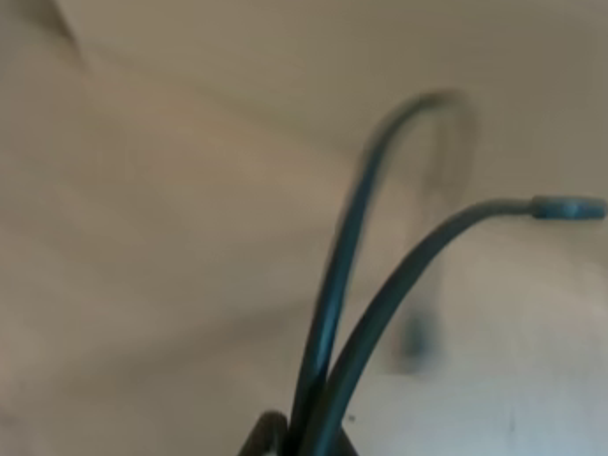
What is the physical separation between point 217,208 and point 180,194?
30 mm

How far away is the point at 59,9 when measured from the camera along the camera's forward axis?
454 mm

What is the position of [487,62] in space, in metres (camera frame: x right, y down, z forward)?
(0.091, -0.082, 0.285)

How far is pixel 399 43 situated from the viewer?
0.303 metres

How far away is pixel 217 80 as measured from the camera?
0.410m

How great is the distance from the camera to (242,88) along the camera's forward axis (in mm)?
404

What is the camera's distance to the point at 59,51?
19.06 inches

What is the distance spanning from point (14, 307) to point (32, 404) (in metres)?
0.068

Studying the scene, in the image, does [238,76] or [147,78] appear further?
[147,78]

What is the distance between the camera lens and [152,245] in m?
0.396

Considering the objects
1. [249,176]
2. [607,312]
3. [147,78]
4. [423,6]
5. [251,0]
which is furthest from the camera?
[147,78]

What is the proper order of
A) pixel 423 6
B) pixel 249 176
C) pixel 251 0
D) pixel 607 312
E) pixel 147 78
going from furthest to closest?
pixel 147 78, pixel 249 176, pixel 607 312, pixel 251 0, pixel 423 6

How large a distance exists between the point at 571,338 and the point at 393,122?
0.580 ft

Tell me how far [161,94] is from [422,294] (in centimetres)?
25.7

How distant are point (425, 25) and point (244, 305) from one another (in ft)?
0.660

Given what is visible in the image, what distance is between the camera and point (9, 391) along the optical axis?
0.350 meters

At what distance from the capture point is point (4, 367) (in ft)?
1.172

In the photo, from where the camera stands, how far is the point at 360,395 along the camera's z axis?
0.342 m

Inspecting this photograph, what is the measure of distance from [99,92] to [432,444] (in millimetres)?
362

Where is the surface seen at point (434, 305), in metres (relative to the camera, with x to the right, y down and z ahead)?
(0.085, 0.050, 0.370)

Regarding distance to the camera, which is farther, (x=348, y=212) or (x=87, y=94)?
(x=87, y=94)

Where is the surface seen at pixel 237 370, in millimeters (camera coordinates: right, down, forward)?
(-41, 88, 353)

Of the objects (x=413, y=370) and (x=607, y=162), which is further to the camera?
(x=413, y=370)
